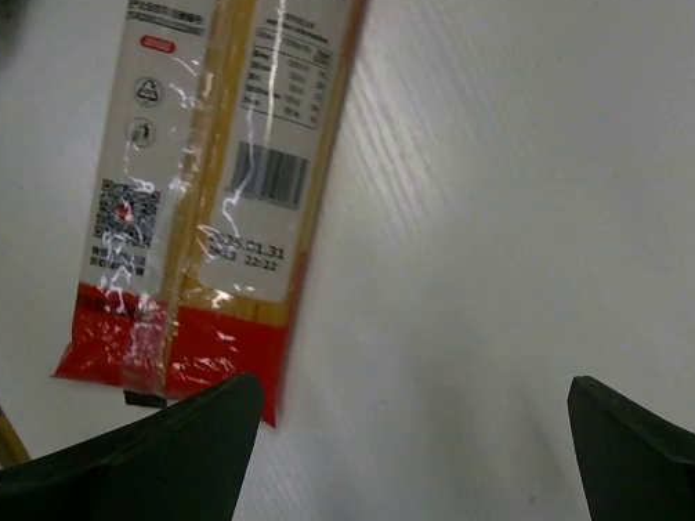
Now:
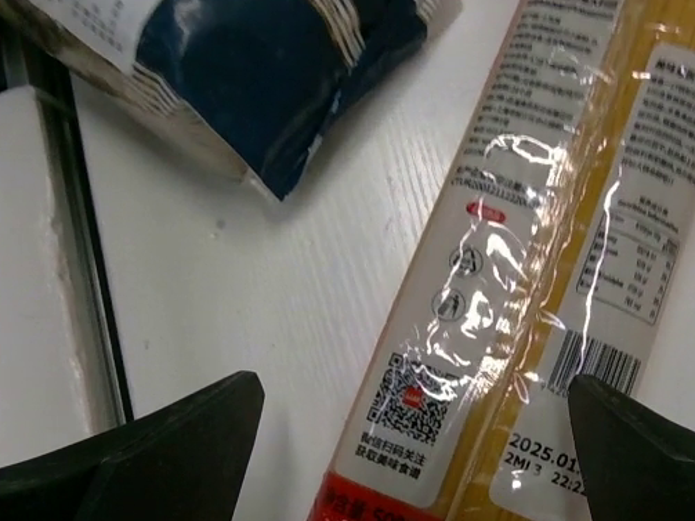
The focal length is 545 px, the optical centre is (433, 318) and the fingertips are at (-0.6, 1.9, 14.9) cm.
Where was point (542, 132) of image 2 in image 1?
out of view
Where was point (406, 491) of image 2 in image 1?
[136, 286]
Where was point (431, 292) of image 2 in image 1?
[124, 123]
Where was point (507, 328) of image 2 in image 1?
[192, 145]
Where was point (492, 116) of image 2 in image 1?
out of view
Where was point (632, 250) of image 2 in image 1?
[284, 65]
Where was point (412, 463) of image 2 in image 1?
[136, 264]
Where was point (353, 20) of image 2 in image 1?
out of view
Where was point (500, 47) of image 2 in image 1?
out of view
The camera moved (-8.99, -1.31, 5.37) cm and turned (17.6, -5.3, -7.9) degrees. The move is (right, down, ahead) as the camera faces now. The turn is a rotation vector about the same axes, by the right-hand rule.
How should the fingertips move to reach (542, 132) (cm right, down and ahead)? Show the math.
In image 1: out of view, so can't triangulate
Estimated depth ≈ 18.3 cm
Right of the camera = (x − centre x) × depth / focal length = (542 − 433) × 18.3 / 545 = 3.7 cm
Down from the camera = (y − centre y) × depth / focal length = (132 − 318) × 18.3 / 545 = -6.2 cm
From the fingertips = (right, down, depth) − fingertips = (3.7, -6.2, 18.3) − (-0.6, 1.9, 14.9) = (4.3, -8.1, 3.4) cm
Between the fingers? no
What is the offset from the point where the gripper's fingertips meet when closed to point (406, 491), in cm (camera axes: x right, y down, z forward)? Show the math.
In image 1: (136, 286)
Lens distortion: small
With the camera's turn undone = (136, 286) rotated by (-17.6, 5.3, 7.9) degrees = (189, 417)
Parallax in x = 189 − 406 = -217 px
Pixels from centre = 189 − 433 = -244 px
Depth = (focal length × move right − pixels from centre × move ahead) / parallax = (545 × (-8.99) − (-244) × 5.37) / (-217) = (-4899.55 − (-1310.28)) / (-217) = -3589.27 / (-217) = 16.5 cm
Right of the camera = (x − centre x) × depth / focal length = (406 − 433) × 16.5 / 545 = -0.8 cm
Down from the camera = (y − centre y) × depth / focal length = (491 − 318) × 16.5 / 545 = 5.2 cm
From the fingertips = (right, down, depth) − fingertips = (-0.8, 5.2, 16.5) − (-0.6, 1.9, 14.9) = (-0.2, 3.3, 1.6) cm
Between the fingers? no
